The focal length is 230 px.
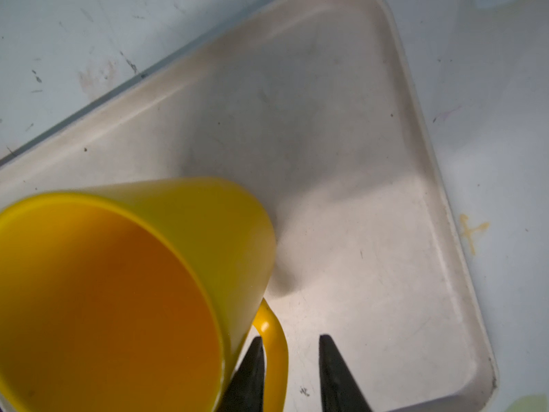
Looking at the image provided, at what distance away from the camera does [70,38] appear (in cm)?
16.4

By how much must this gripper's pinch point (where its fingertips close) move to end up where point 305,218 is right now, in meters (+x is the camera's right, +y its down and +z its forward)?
(0.016, -0.046, 0.059)

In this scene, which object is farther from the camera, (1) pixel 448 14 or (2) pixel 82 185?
(2) pixel 82 185

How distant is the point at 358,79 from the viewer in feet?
0.444

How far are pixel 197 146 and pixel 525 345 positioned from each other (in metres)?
0.252

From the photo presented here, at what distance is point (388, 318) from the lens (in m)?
0.153

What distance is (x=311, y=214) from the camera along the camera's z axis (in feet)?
0.492

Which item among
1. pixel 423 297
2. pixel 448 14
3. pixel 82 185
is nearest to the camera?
pixel 448 14

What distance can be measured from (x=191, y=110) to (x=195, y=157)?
0.028 metres

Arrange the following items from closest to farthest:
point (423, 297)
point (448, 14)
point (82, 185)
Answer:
point (448, 14)
point (423, 297)
point (82, 185)

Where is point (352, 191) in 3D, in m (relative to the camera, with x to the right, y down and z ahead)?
(0.050, -0.008, 0.144)

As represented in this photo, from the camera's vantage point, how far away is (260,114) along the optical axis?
14.7cm

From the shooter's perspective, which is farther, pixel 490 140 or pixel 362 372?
pixel 362 372

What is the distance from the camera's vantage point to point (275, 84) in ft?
0.469

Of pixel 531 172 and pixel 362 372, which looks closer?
pixel 531 172

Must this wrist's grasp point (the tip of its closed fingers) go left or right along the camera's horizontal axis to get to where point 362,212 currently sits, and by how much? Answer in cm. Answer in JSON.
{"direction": "right", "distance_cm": 5.2}

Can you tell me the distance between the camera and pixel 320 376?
85 millimetres

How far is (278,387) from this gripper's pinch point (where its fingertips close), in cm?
3.4

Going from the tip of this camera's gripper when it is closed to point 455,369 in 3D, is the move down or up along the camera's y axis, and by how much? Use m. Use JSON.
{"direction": "down", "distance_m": 0.053}

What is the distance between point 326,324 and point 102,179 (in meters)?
0.185

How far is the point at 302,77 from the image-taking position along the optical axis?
0.459 feet

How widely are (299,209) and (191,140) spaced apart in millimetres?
82

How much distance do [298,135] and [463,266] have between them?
13.0 centimetres

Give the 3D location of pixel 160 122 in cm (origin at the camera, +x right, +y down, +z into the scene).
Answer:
(-7.4, -5.1, 15.8)

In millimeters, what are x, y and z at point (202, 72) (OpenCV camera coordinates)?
(-43, -76, 149)

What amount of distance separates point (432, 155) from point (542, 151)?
0.061 meters

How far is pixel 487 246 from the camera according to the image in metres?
0.137
